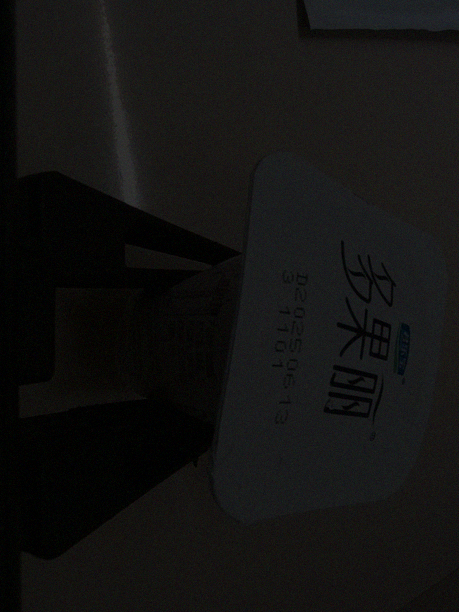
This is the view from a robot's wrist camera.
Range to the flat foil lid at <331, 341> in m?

0.077

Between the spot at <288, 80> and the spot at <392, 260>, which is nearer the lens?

spot at <392, 260>

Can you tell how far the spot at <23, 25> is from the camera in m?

0.110

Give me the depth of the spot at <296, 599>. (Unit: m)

0.172

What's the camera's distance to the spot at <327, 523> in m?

0.177

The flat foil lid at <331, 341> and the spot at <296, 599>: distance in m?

0.150

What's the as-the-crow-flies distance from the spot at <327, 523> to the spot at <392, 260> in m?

0.137

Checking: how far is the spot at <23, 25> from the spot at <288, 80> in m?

0.087

